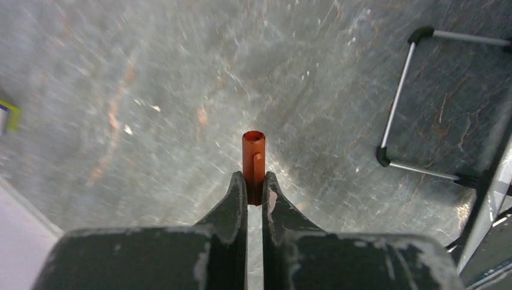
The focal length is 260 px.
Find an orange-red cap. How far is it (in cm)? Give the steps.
Position in the image: (253, 154)
Edges: (243, 168), (264, 168)
Apparent size = 264 - 243 = 21 px
Actual size ≈ 1.0 cm
Distance from the camera = focal length × actual size / apparent size = 260 × 1.0 / 21 = 12.4 cm
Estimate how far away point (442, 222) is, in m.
0.332
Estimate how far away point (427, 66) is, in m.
0.289
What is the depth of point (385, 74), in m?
0.293
